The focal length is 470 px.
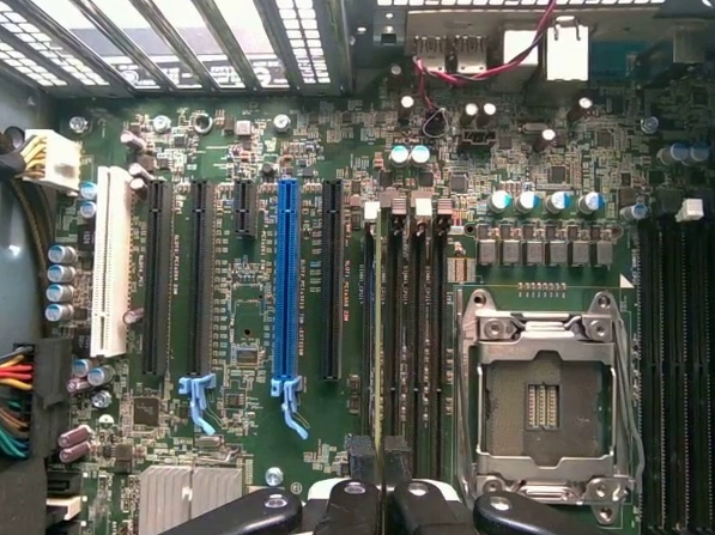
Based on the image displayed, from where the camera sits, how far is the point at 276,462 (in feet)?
0.71

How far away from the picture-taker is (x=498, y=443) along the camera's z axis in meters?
0.21

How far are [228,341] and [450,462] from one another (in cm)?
11.7

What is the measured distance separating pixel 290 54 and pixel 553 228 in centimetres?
13.9

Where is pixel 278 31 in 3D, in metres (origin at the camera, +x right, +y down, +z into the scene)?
(-0.029, -0.086, 0.170)

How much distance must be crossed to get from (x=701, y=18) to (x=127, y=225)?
0.864 feet

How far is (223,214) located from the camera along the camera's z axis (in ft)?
0.74

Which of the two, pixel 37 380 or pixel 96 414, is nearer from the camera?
pixel 37 380

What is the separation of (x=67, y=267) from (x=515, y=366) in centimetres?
21.5

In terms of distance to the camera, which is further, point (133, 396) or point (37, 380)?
point (133, 396)

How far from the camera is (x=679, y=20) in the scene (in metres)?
0.19

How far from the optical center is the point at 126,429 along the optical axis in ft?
0.72

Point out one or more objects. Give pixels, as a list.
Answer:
- ram (379, 335)

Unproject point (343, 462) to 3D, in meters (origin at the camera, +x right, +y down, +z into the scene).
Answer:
(-0.007, 0.090, 0.216)

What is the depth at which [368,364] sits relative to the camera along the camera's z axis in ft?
0.71

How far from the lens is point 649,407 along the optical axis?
20.9 centimetres

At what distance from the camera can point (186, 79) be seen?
214 mm
